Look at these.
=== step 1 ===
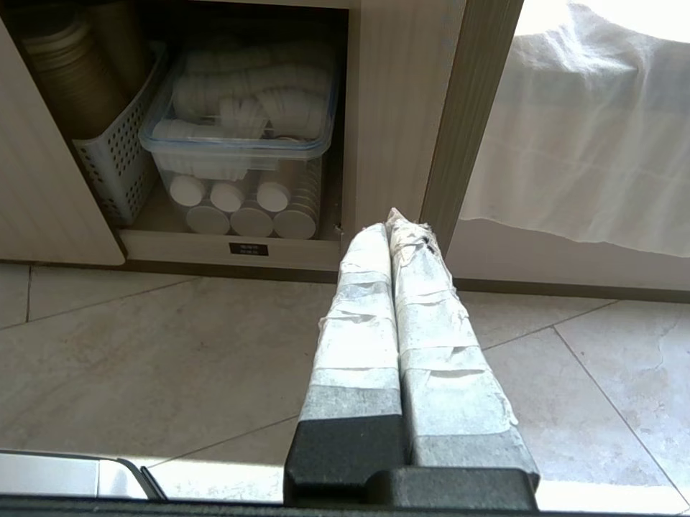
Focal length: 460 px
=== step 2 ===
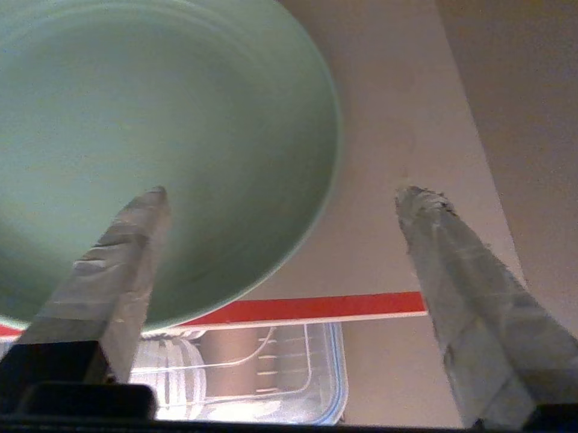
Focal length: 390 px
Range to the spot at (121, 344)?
0.078 m
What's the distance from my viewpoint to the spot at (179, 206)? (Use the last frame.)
0.173 m
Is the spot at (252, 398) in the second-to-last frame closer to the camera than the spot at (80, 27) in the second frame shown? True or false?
False
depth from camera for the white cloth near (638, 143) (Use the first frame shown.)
0.601 m
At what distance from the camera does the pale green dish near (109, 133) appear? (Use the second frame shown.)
0.181 m
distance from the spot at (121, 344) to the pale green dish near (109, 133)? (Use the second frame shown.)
0.133 m
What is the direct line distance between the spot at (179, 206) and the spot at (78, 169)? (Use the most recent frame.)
0.050 m
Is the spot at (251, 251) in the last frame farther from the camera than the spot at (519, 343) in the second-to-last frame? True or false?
False
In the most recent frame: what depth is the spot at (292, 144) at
0.192 m
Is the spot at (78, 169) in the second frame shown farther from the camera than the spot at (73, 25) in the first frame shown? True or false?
False
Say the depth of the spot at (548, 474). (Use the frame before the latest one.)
0.685 m
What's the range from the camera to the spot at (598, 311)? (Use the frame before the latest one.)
0.871 m
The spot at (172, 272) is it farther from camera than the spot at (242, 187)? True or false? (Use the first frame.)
True
